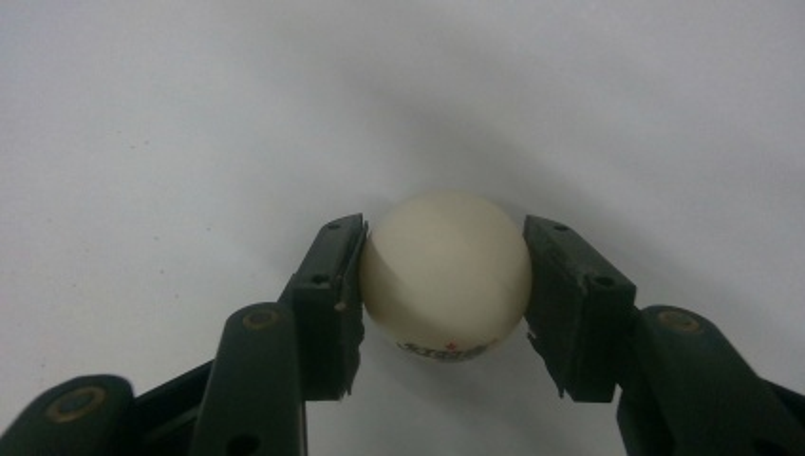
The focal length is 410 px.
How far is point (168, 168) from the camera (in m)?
0.129
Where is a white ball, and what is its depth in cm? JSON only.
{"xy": [447, 280], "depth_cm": 7.5}
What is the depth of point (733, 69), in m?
0.139
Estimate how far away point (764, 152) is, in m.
0.136
